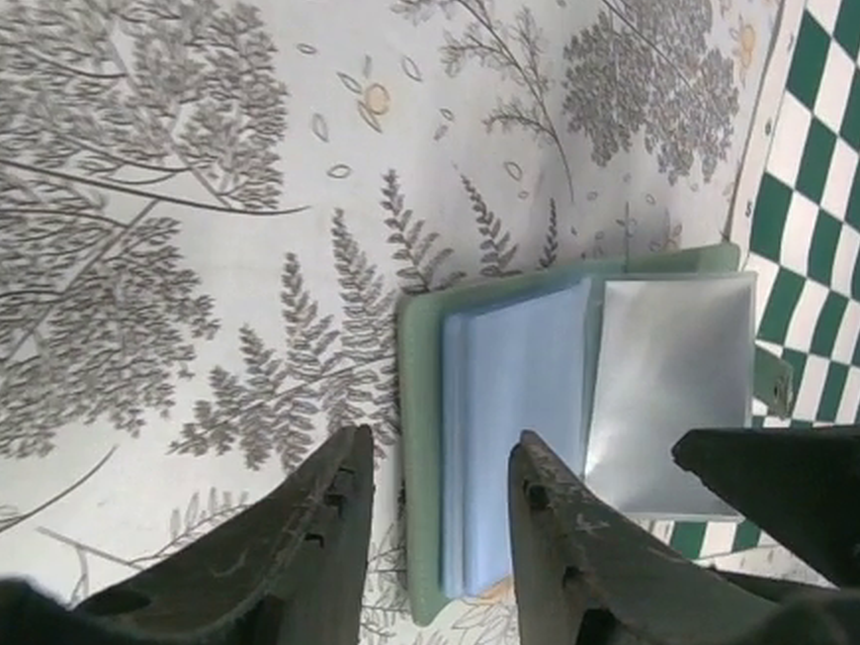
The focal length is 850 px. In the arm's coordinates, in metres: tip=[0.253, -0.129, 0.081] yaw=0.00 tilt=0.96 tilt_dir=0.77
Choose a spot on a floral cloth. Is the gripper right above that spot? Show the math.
Floral cloth: at (70, 115)
Going straight down, the gripper lands at: (213, 359)
Offset right in the picture ~ -0.028 m
Offset up in the picture ~ 0.056 m
Picture right, in the arm's axes = (cos(yaw), sin(yaw)) = (cos(0.00), sin(0.00)) = (1.000, 0.000)
Picture up, in the arm's axes = (-sin(yaw), cos(yaw)) = (0.000, 1.000)
Move = offset right * picture right + offset up * picture up = -0.028 * (1.000, 0.000) + 0.056 * (0.000, 1.000) = (-0.028, 0.056) m
New position = tip + move = (0.253, -0.129) + (-0.028, 0.056) = (0.225, -0.073) m
Distance to move = sqrt((-0.028)**2 + 0.056**2) = 0.063 m
Lined up (within 0.02 m)? 0.063 >= 0.02, so no
